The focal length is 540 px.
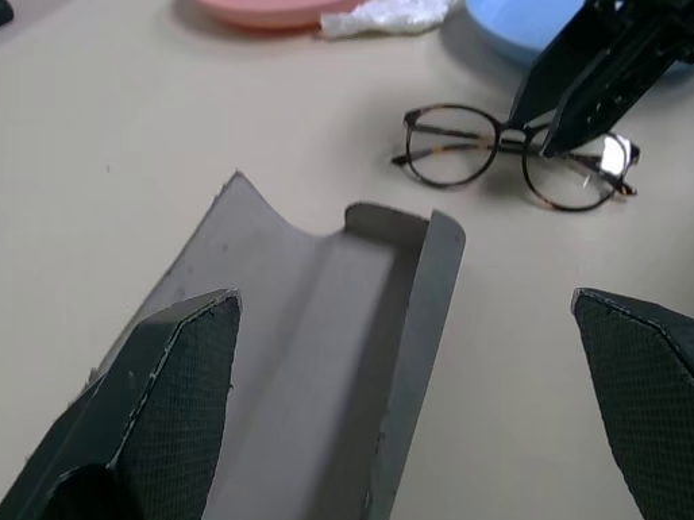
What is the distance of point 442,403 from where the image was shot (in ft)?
0.682

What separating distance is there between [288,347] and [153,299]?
2.40 inches

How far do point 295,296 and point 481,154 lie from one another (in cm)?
13.8

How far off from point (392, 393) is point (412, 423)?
0.023m

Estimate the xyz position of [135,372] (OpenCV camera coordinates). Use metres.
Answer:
(-0.027, 0.014, 0.068)

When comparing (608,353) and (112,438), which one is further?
(608,353)

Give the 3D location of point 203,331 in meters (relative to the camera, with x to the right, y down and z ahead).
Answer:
(-0.022, 0.011, 0.084)

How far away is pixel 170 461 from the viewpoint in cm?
6.8

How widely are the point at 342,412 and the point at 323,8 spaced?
32.5 cm

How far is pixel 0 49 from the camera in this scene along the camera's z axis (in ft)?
1.564

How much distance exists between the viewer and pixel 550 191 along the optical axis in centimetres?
28.1

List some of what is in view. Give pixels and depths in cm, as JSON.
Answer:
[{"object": "crumpled white paper", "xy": [390, 8], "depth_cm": 41.1}]

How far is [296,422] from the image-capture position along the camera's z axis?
0.210m

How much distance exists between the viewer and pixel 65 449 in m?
0.059

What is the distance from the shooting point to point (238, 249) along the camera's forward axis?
0.275 metres

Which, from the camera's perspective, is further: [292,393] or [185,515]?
[292,393]

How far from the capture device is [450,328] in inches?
9.08
